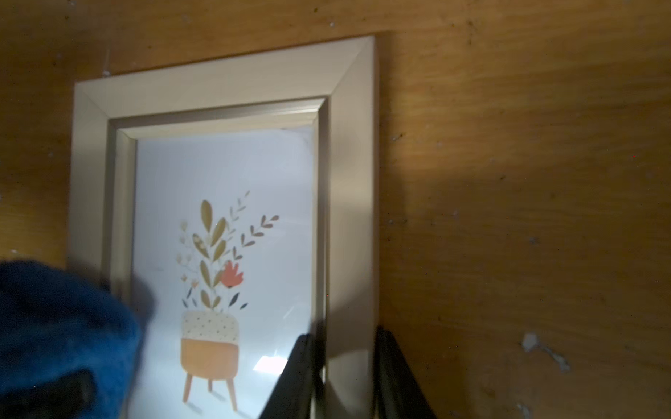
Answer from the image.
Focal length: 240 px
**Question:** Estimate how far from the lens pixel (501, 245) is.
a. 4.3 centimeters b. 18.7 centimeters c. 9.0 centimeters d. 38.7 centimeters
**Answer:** c

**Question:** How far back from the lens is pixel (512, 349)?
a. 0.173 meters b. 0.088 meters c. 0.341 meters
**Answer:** b

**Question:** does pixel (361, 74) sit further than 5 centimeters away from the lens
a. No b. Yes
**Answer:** b

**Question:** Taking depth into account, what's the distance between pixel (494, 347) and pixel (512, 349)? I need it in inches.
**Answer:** 0.2 inches

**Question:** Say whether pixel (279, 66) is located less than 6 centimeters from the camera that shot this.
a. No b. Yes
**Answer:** a

